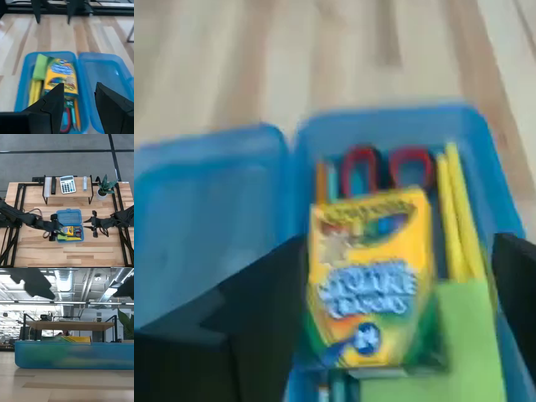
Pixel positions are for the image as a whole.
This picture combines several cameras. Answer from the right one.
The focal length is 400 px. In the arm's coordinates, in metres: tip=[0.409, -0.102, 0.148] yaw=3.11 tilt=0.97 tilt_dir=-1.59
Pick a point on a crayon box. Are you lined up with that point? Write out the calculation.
Crayon box: at (368, 274)
Going straight down, the gripper lands at: (389, 345)
Error right in the image ≈ -0.009 m
Error up in the image ≈ 0.035 m
Image right, in the arm's axes = (cos(yaw), sin(yaw)) = (cos(3.11), sin(3.11)) = (-1.000, 0.032)
Image up, in the arm's axes = (-sin(yaw), cos(yaw)) = (-0.032, -1.000)
Move = error right × image right + error up × image up = -0.009 × (-1.000, 0.032) + 0.035 × (-0.032, -1.000) = (0.008, -0.035) m
Target = tip + move = (0.409, -0.102) + (0.008, -0.035) = (0.417, -0.137) m
Distance to move = √(0.008² + (-0.035)²) = 0.036 m
Lined up (within 0.02 m)? 0.036 ≥ 0.02, so no
